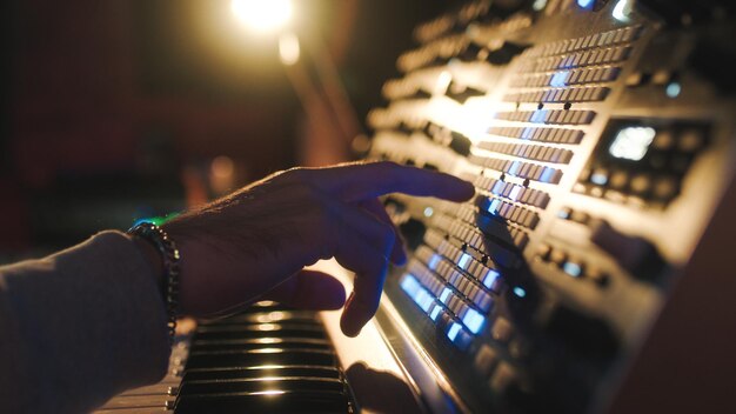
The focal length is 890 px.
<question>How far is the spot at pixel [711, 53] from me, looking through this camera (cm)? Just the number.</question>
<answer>38.0</answer>
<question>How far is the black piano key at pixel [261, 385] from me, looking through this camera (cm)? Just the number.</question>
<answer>51.0</answer>
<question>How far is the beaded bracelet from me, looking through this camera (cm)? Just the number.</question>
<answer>45.9</answer>
